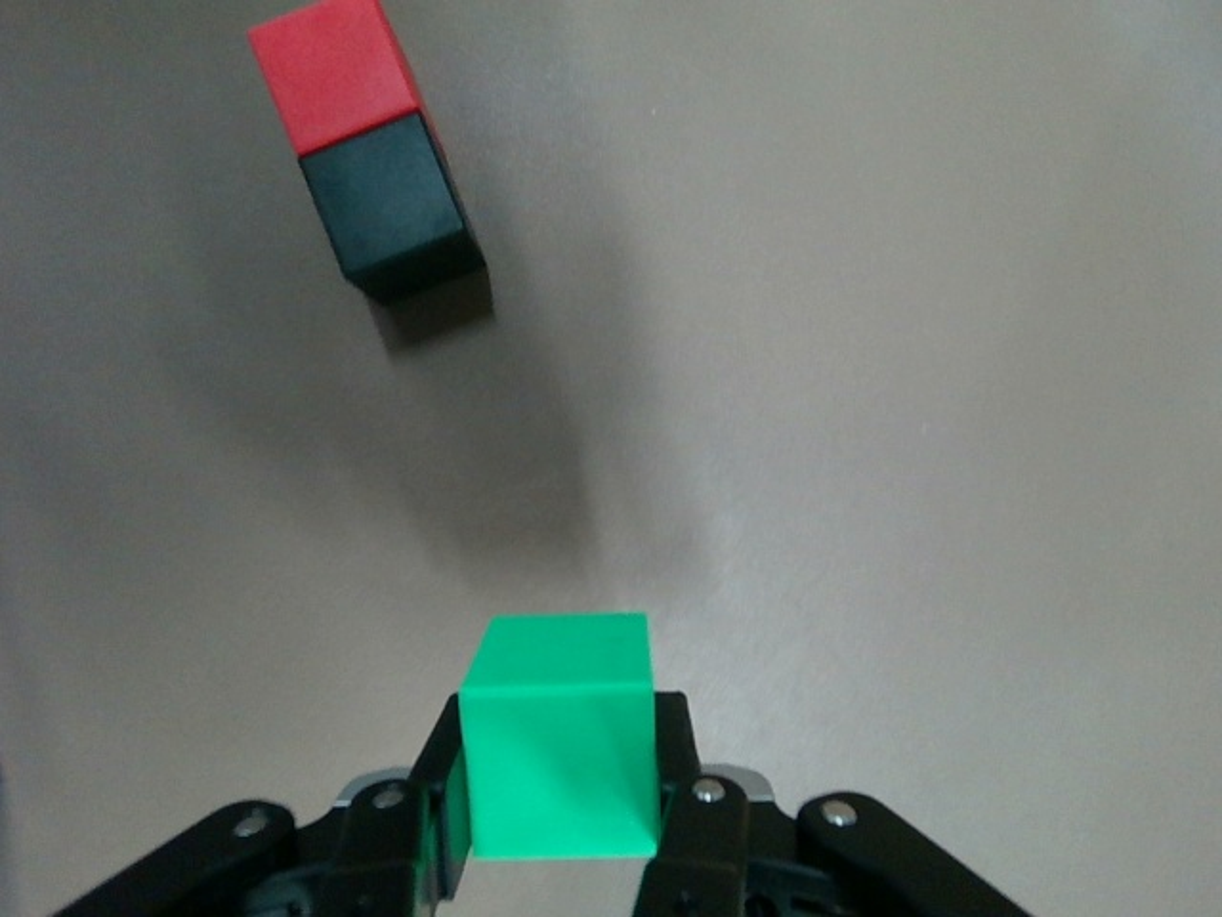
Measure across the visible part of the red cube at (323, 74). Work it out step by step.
Real size: about 3.5 cm
Opposite edges: (272, 95), (398, 45)
Size in pixels = sqrt((398 - 272)^2 + (95 - 45)^2) = 136 px
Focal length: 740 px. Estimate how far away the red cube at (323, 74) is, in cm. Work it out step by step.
Depth = focal length * real size / size in pixels = 740 * 3.5 / 136 = 19.0 cm
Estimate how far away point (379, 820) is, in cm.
10.9
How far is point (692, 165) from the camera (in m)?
0.229
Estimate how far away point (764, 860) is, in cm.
10.5
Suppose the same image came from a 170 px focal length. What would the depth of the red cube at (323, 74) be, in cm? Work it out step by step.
Depth = focal length * real size / size in pixels = 170 * 3.5 / 136 = 4.4 cm
